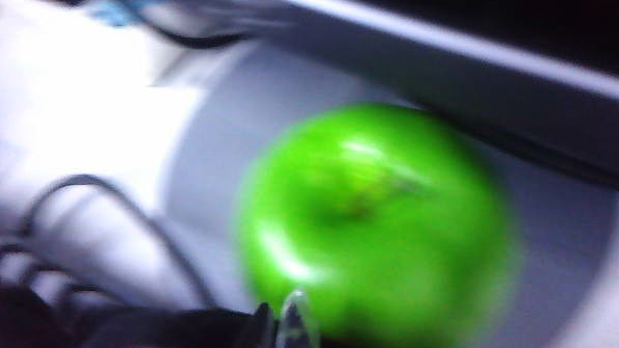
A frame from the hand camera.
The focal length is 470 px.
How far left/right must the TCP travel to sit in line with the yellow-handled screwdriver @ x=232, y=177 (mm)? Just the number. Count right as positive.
yellow-handled screwdriver not found
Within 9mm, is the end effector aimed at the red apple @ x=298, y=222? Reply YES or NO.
not in view
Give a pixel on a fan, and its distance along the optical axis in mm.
not visible
Locate the green apple with one point.
x=374, y=225
